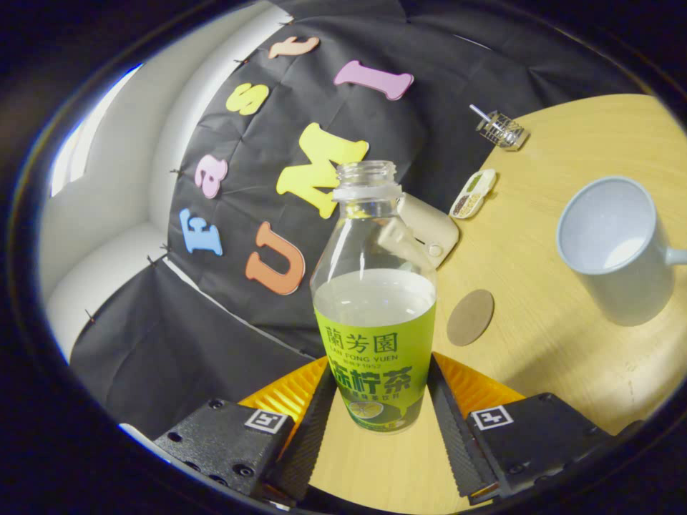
Operator: Report the depth value at the black cloth wall located at (240, 272). Report lengths in cm. Roughly is fine. Leave out the unit.
Robot: 102
Operator: Figure out the depth difference between the beige box located at (430, 229) and the closer tabletop located at (562, 343)
Report lengths in cm. Roughly is fine. Leave out the unit.
Robot: 35
Operator: i need the depth for the round brown coaster located at (470, 316)
Report lengths in cm. Roughly is fine. Leave out the unit.
Robot: 29
Operator: Guess how far the point at (259, 378) is from the lens. Report lengths in cm. Roughly is fine. Leave out the unit.
Robot: 84
Operator: Is the camera more than 20 centimetres away from the bottle located at (374, 300)?
Robot: No.
Operator: Say the depth of the small long dish located at (473, 193). Report lengths in cm. Roughly is fine. Leave out the unit.
Robot: 50
Operator: Which one is more in the foreground, the point at (274, 119) or the point at (514, 335)?
Robot: point at (514, 335)
Operator: Pick the farther one: the point at (257, 172) or the point at (339, 312).
Robot: point at (257, 172)
